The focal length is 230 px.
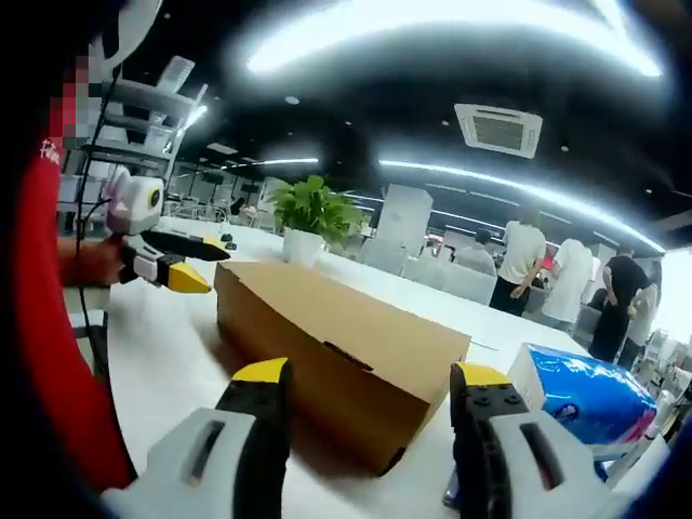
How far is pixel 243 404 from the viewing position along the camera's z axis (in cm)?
6.4

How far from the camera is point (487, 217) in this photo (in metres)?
4.531

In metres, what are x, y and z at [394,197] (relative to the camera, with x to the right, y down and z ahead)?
(0.760, -1.642, 5.491)

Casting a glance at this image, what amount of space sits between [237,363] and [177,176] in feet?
20.862

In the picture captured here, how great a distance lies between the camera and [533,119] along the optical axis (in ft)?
4.572

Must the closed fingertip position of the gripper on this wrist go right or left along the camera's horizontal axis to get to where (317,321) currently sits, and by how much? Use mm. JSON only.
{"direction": "left", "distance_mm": 47}

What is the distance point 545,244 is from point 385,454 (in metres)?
2.139

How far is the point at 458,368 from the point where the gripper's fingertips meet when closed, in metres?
0.050

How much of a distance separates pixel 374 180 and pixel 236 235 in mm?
4587

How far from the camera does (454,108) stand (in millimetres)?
1843

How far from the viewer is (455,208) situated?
492.1 centimetres

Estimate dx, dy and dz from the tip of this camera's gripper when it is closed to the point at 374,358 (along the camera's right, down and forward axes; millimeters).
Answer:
(-4, 5, 8)

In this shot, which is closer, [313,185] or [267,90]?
[313,185]

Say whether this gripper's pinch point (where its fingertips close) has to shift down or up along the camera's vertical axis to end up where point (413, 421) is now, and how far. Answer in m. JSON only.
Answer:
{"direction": "down", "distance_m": 0.033}

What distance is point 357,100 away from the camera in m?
2.337

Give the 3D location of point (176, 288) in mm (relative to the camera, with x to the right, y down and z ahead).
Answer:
(-193, 26, 175)

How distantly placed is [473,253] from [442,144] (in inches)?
67.01

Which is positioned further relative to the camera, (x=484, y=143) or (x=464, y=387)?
(x=484, y=143)

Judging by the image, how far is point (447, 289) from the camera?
1134 mm

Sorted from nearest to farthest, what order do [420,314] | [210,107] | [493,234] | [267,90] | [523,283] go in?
[420,314]
[523,283]
[267,90]
[210,107]
[493,234]

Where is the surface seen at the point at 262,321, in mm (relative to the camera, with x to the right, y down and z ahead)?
(-90, 52, 184)

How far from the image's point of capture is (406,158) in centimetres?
376.4

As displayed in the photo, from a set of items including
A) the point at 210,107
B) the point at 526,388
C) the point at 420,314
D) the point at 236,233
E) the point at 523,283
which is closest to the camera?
the point at 526,388

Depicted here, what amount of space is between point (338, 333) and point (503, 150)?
3.136 meters

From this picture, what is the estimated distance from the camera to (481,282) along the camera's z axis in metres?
1.057

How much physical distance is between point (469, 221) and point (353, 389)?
535.3 cm

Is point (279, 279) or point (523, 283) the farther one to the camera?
point (523, 283)
